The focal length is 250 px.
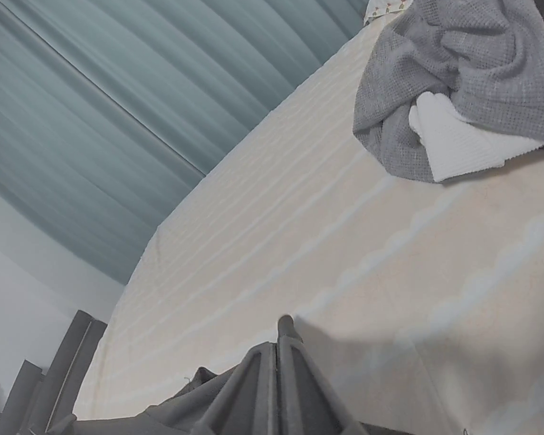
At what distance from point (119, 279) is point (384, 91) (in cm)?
276.4

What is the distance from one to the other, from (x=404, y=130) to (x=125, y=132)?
163.3cm

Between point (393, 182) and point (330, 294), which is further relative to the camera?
point (393, 182)

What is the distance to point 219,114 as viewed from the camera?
1341mm

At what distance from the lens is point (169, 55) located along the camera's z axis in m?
1.131

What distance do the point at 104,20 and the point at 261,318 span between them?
167.4 cm

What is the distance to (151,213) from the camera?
5.794 ft

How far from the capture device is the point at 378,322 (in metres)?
0.171

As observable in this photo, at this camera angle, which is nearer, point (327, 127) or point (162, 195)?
point (327, 127)

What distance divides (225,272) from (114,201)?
1.733 m

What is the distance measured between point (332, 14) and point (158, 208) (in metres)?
1.692

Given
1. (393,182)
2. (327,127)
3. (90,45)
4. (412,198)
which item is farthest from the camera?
(90,45)

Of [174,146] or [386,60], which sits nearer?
[386,60]

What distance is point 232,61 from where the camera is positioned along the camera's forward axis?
1178 mm

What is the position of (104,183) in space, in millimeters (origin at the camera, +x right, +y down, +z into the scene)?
(-1242, -250, 1593)

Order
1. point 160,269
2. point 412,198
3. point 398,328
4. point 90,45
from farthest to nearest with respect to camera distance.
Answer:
point 90,45 → point 160,269 → point 412,198 → point 398,328

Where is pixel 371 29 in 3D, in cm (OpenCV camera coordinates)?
(36.7, -69.0, 73.0)

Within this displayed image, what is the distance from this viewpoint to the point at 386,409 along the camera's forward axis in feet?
0.412

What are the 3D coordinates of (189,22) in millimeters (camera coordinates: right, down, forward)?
(-429, -1021, 1039)

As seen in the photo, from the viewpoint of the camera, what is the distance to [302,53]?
117.1 centimetres

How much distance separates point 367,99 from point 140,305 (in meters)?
0.786

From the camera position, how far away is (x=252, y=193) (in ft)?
1.796

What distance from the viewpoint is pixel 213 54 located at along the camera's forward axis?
1.151 metres
